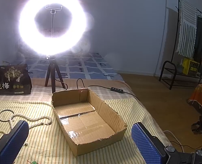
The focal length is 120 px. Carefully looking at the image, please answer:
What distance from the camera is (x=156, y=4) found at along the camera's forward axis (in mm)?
1690

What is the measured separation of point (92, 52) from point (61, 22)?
133.0 centimetres

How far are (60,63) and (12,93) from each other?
639 mm

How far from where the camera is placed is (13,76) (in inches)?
18.53

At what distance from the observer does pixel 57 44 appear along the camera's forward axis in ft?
1.641

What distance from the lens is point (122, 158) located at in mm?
302

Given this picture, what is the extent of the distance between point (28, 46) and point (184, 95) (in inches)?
88.54

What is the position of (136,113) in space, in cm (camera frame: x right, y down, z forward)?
(15.4, 13.3, 50.6)

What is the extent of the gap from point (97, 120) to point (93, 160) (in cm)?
17.2

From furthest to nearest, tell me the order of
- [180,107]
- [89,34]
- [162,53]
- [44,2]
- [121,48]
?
[162,53] > [121,48] > [89,34] > [180,107] > [44,2]

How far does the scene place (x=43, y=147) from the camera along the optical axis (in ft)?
0.946

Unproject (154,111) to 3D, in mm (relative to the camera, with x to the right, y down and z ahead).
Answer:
(570, 300, 1193)

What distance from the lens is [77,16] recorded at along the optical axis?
46.3 cm

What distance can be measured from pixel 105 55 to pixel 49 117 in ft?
5.356

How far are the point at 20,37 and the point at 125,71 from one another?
1.678 m

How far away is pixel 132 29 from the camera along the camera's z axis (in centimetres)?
182.1

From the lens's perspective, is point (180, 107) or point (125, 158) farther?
point (180, 107)

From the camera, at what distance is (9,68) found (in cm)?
45.2

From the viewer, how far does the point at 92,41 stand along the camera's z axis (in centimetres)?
178.1

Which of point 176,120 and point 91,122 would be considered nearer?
point 91,122

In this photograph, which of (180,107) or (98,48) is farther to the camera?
(98,48)

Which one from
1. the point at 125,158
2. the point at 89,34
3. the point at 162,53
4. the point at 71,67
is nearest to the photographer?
the point at 125,158

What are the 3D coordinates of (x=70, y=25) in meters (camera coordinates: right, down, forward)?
(-0.120, -0.243, 0.474)
